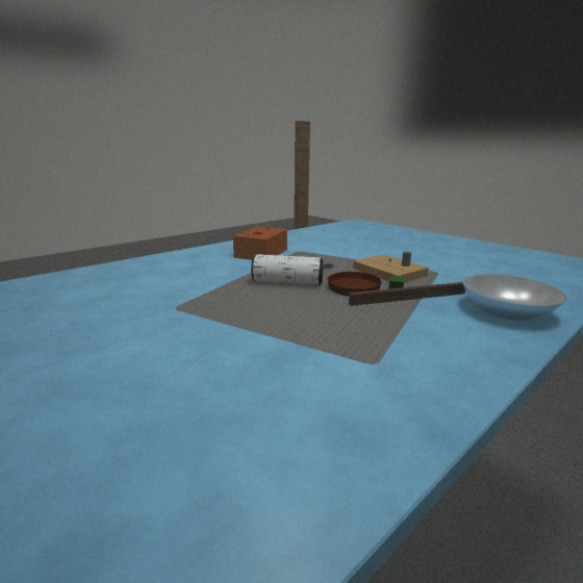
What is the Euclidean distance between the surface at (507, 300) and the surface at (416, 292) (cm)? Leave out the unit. 15.4
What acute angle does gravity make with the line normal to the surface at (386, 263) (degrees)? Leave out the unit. 1
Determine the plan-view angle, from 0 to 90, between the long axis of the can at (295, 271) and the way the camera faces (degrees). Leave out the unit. 81
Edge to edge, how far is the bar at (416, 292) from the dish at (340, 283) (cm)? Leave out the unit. 2.0
